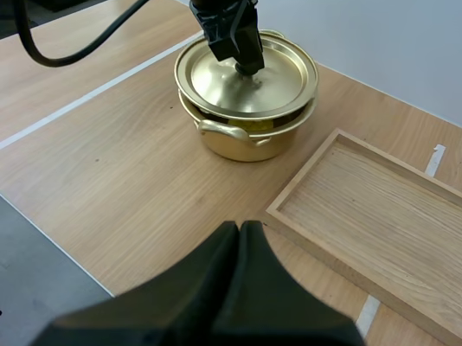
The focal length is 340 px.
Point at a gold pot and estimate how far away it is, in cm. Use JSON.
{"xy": [248, 117], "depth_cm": 35.0}
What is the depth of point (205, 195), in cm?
38.2
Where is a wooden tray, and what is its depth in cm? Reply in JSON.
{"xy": [454, 265], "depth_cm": 34.3}
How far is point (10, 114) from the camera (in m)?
0.44
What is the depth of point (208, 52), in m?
0.41
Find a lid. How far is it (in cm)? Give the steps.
Location: (283, 86)
Opposite edges: (177, 84), (316, 70)
Size in pixels = √((316 − 177)² + (84 − 70)²) = 140 px
True size ≈ 16.6 cm
Distance from the camera = focal length × true size / size in pixels = 340 × 16.6 / 140 = 40.3 cm
